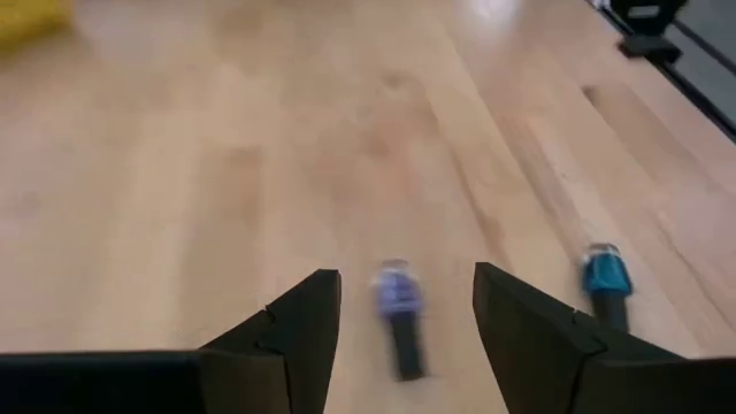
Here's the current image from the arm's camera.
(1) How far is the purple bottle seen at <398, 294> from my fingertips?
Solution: 0.093 metres
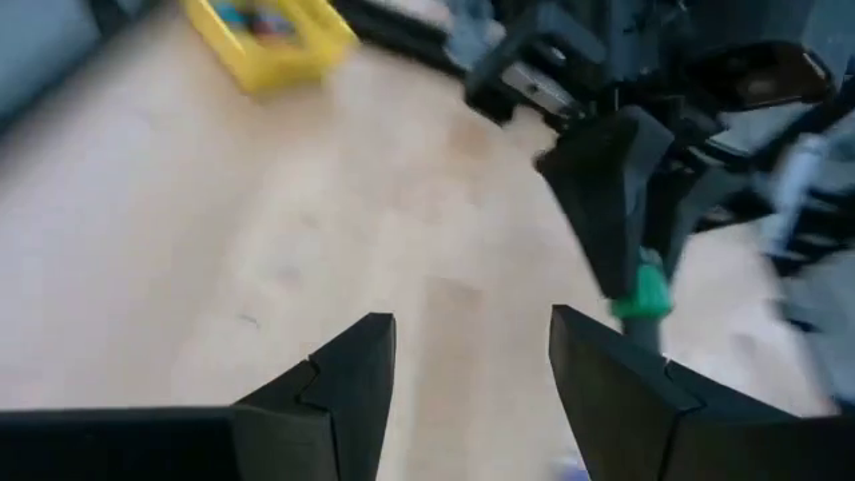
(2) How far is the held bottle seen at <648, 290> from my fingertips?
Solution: 0.105 metres
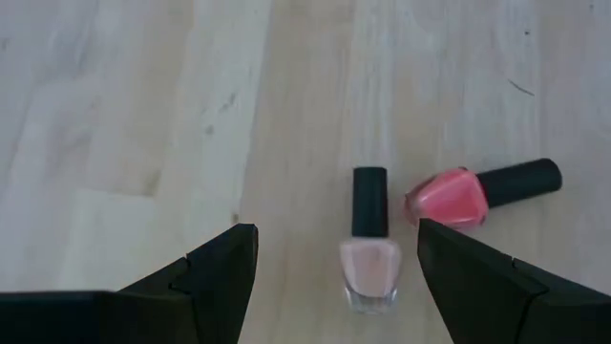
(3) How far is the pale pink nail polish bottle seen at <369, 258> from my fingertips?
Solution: 0.032 metres
